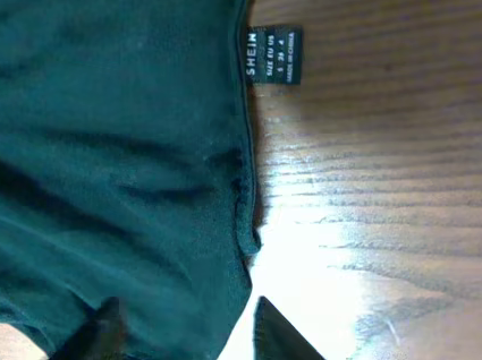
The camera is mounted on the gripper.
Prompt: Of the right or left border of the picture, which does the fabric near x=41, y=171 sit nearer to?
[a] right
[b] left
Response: b

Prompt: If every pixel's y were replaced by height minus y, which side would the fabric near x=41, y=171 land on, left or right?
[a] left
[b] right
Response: a

